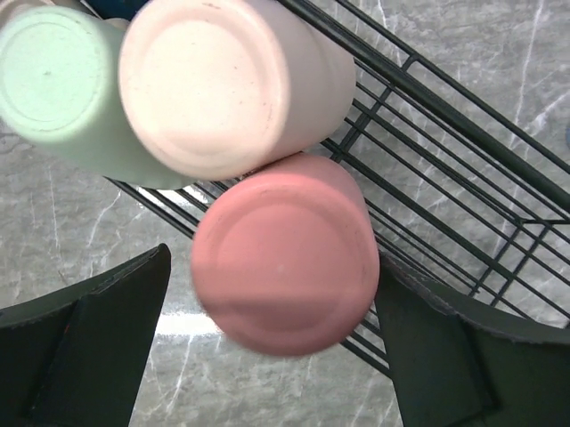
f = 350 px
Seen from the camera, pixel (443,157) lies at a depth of 39 centimeters.
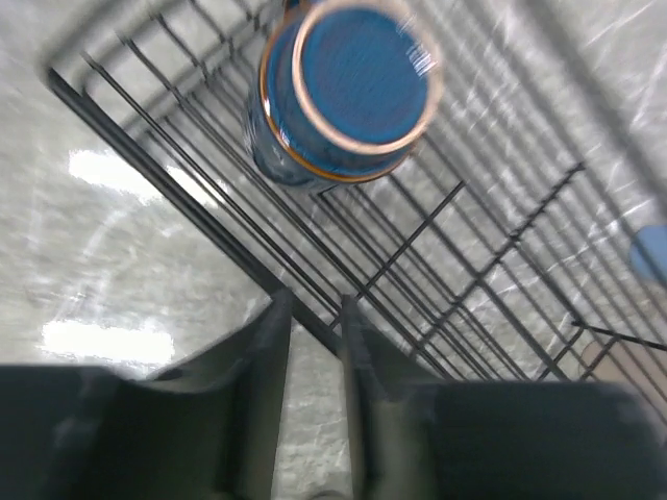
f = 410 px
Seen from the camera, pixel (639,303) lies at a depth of 47 centimeters.
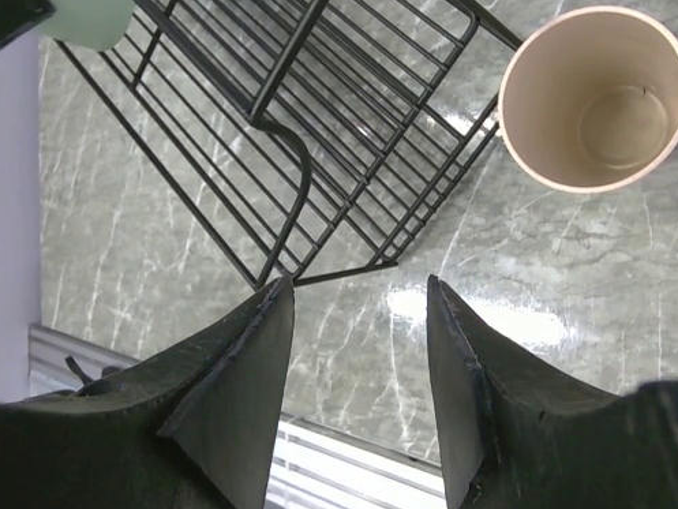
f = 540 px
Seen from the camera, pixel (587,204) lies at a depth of 36 centimeters.
